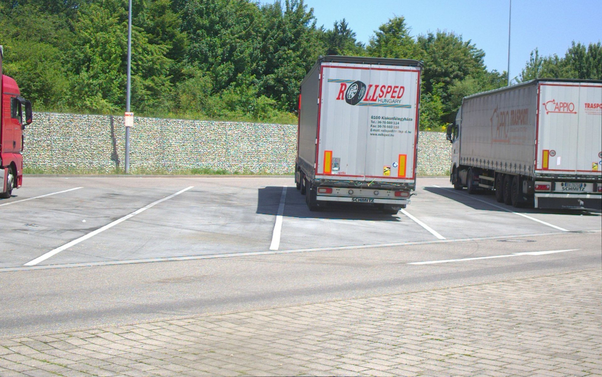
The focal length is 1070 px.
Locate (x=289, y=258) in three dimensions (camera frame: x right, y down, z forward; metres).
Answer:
(-0.16, 1.18, 17.47)

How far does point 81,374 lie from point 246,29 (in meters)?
52.0

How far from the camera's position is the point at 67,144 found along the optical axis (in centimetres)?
4632

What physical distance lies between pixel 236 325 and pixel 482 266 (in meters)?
7.69

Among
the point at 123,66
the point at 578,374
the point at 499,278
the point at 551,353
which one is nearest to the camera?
the point at 578,374

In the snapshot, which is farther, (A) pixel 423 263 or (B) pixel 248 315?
(A) pixel 423 263

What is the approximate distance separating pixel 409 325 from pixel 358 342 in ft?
3.77

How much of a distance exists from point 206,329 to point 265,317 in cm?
74

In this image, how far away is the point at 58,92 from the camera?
160ft

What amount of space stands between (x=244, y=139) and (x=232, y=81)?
4538mm

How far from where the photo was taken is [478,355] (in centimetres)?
804

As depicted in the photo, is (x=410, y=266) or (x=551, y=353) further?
(x=410, y=266)

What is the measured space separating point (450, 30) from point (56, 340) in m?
67.4

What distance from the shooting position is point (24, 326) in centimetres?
952

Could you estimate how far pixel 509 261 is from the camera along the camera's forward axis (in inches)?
673

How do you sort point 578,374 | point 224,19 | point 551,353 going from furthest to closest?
point 224,19 → point 551,353 → point 578,374

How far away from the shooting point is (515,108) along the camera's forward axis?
36.5 metres

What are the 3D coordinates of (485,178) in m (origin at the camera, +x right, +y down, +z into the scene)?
(7.37, -0.25, 42.48)

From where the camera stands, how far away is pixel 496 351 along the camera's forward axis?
8297 mm

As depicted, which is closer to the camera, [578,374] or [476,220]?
[578,374]

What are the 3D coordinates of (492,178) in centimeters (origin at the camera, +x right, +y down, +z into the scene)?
(738, -25, 4092)

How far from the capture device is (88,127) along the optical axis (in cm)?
4722

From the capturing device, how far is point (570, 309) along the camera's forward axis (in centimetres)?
1053
